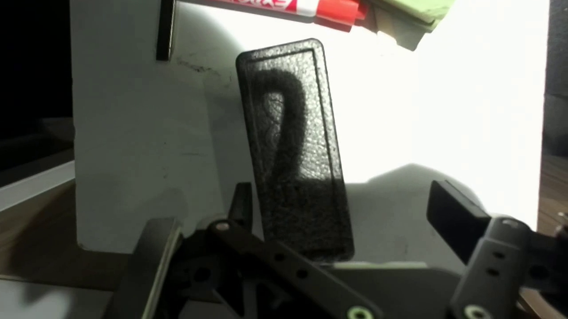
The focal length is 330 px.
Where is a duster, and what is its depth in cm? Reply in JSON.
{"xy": [295, 146], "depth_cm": 17.8}
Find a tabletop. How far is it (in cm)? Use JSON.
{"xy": [142, 141], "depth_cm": 22.9}
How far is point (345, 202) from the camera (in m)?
0.18
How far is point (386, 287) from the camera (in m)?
0.09
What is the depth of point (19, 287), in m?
0.45
